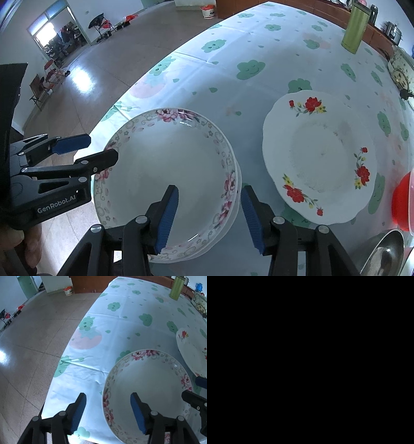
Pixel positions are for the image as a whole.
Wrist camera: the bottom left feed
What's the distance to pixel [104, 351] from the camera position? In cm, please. Roughly 21.6 centimeters from the viewpoint.
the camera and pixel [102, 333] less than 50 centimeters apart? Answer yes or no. yes
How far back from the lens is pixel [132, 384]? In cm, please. It's about 16.8 centimeters away.
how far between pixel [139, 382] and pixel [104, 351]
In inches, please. My estimate is 4.0 inches.
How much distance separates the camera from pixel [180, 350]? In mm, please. The camera is 171 millimeters from pixel [180, 350].
